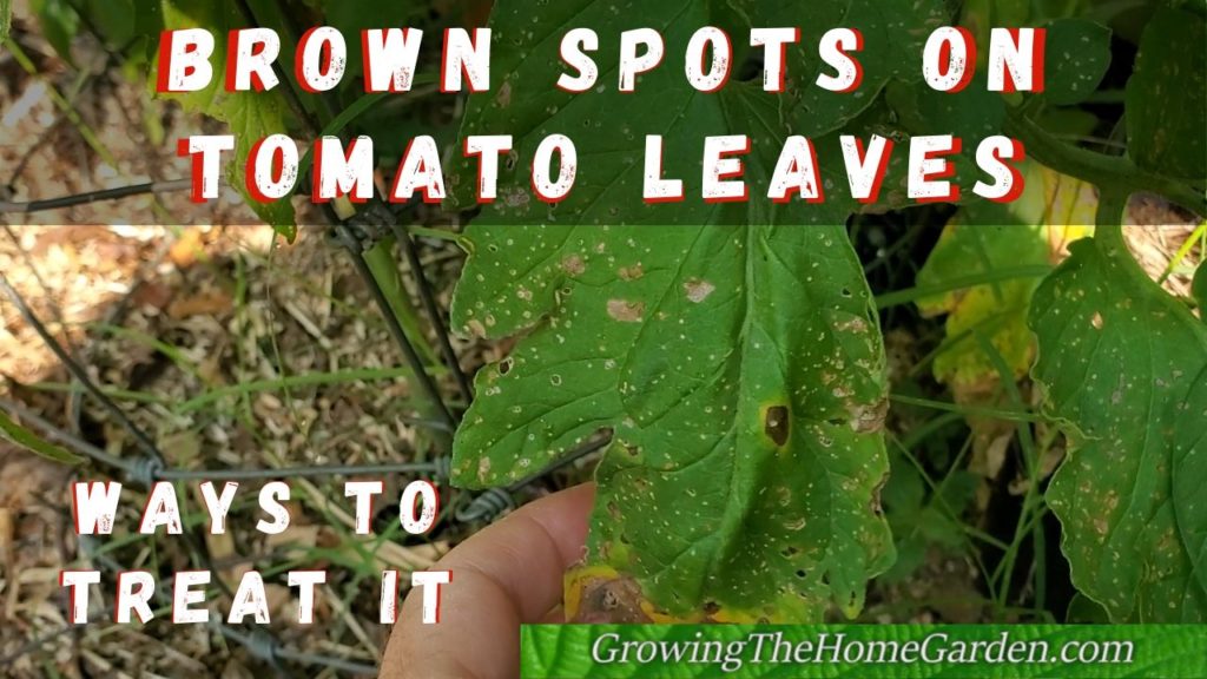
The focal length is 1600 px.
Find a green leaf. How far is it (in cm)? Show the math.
Pixel: (688, 409)
Opposite edges: (470, 229), (884, 566)
Span in pixels = sqrt((884 - 470)^2 + (566 - 229)^2) = 534 px
True span: about 14.0 cm
Depth = focal length * true span / span in pixels = 1600 * 14.0 / 534 = 41.9 cm
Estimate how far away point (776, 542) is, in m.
0.427
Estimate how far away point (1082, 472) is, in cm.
44.9
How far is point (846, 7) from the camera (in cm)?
39.4
